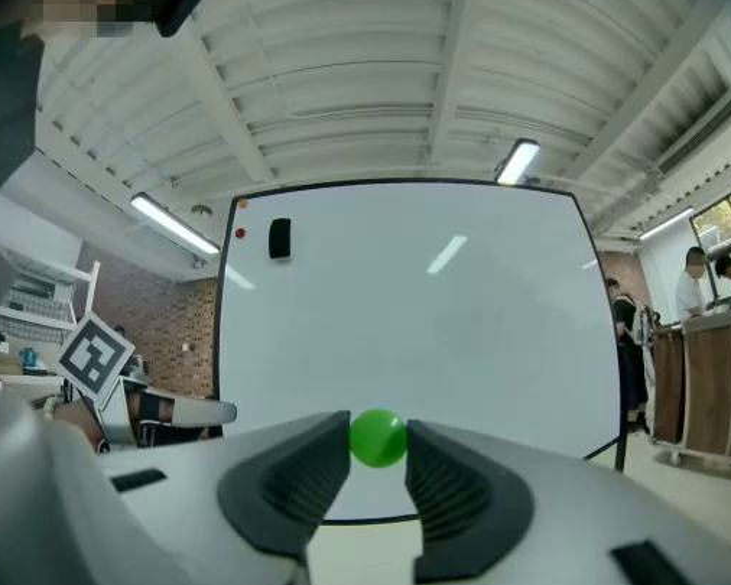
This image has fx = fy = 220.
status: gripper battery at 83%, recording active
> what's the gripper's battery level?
the gripper battery is at 83%.
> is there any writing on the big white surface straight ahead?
no, it doesn't have any writing on it.
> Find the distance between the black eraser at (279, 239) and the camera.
20.9 inches.
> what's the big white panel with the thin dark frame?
a whiteboard
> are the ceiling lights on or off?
switched on
